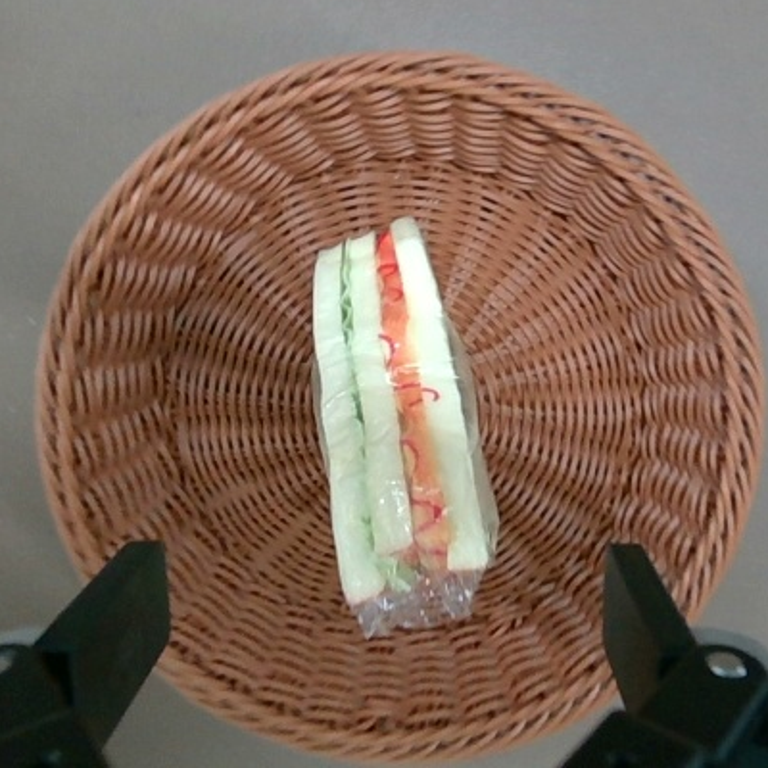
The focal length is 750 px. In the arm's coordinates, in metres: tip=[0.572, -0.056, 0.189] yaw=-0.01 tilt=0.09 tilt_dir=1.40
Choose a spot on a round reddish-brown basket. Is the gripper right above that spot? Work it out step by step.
Round reddish-brown basket: at (592, 288)
Going straight down, the gripper lands at: (404, 462)
Gap right in the image ≈ 0.081 m
Gap up in the image ≈ 0.051 m
Image right, in the arm's axes = (cos(yaw), sin(yaw)) = (cos(-0.01), sin(-0.01)) = (1.000, -0.010)
Image up, in the arm's axes = (-sin(yaw), cos(yaw)) = (0.010, 1.000)
Move = gap right * image right + gap up * image up = 0.081 * (1.000, -0.010) + 0.051 * (0.010, 1.000) = (0.082, 0.050) m
Goal = tip + move = (0.572, -0.056) + (0.082, 0.050) = (0.654, -0.006) m
Length of the move = sqrt(0.082^2 + 0.050^2) = 0.096 m
Lined up (within 0.02 m)? 0.096 >= 0.02, so no
